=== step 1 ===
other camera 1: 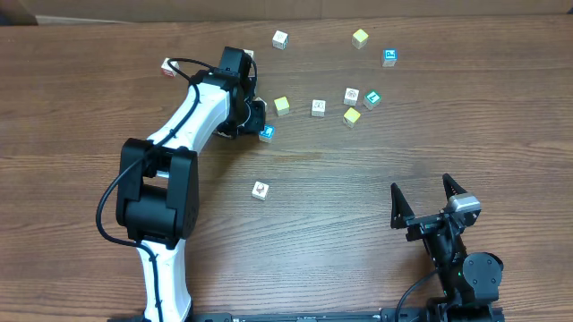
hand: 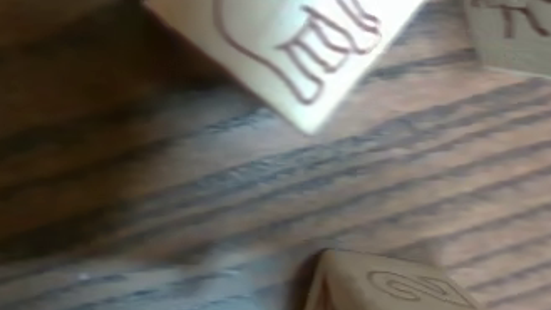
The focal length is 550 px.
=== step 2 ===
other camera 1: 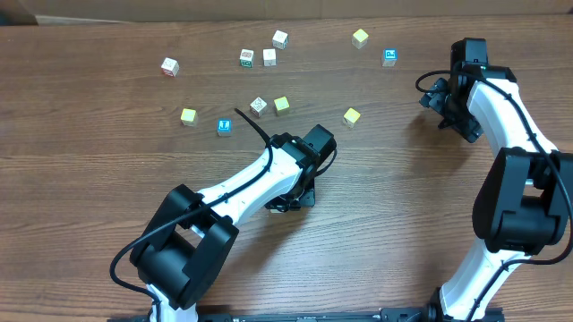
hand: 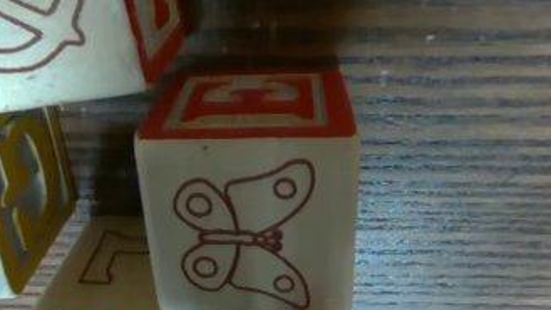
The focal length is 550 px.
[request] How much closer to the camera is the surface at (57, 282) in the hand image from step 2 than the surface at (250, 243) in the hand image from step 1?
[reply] 2.2 cm
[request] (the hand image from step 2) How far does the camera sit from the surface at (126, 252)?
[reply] 10.0 cm
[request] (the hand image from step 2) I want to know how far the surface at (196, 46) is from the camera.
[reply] 9.5 cm
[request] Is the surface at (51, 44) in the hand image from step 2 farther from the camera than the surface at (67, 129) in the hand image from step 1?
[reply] No
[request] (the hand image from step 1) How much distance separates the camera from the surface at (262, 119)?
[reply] 10.8 cm
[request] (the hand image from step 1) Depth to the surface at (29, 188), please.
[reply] 10.0 cm
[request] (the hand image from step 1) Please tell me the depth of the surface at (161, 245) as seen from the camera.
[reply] 10.9 cm
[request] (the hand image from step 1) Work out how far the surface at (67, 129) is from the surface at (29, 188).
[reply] 1.3 cm
